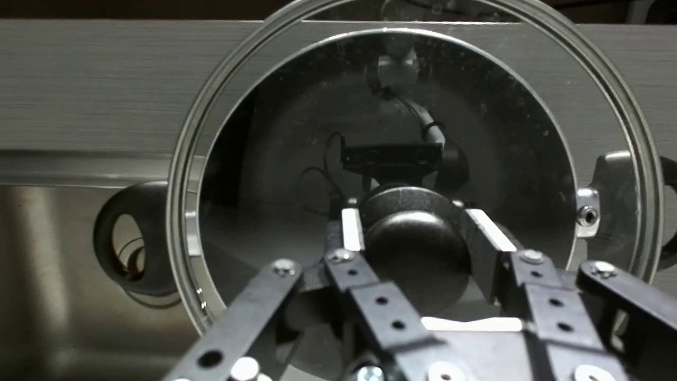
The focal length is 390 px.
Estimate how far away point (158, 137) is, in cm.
35.3
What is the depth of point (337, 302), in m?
0.12
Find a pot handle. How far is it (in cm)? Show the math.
Pixel: (139, 200)
Opposite edges: (127, 187), (137, 293)
Apparent span = sqrt((137 - 127)**2 + (293 - 187)**2) = 106 px
Actual span ~ 7.7 cm
Depth = focal length * actual span / apparent span = 390 * 7.7 / 106 = 28.3 cm
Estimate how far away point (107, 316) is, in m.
0.58
